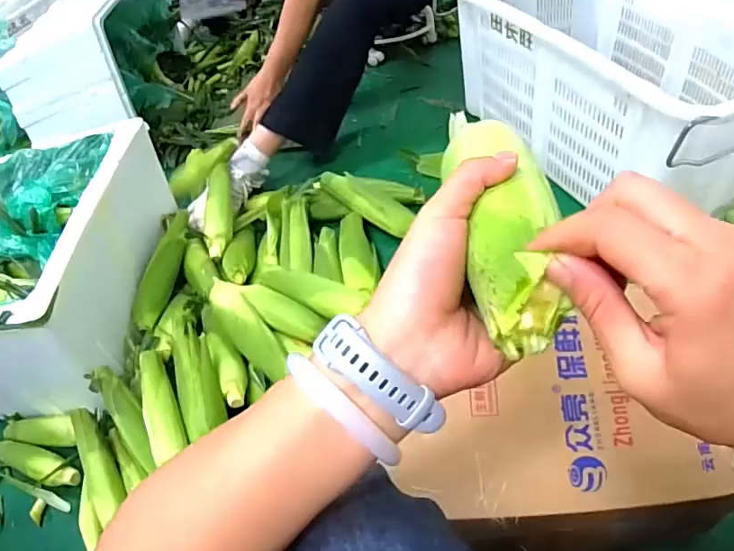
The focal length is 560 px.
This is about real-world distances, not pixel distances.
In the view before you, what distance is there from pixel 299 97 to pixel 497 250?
3.248 ft

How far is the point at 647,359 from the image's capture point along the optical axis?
7.03 inches

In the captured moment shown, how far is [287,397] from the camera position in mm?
237

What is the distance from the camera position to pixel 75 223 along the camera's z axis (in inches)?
29.91

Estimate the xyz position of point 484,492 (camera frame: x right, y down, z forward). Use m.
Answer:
(0.114, 0.215, 0.513)

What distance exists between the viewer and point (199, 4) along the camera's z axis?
4.532ft

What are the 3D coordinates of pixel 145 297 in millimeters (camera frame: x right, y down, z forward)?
(-379, 25, 893)

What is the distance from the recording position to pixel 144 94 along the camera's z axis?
134.1cm

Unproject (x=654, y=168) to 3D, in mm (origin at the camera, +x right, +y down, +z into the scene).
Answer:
(435, -182, 773)

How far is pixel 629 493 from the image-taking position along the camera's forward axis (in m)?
0.494

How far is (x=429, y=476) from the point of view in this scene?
533mm

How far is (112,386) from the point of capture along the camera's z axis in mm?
756

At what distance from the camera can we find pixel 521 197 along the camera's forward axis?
247 mm

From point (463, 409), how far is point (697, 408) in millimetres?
425
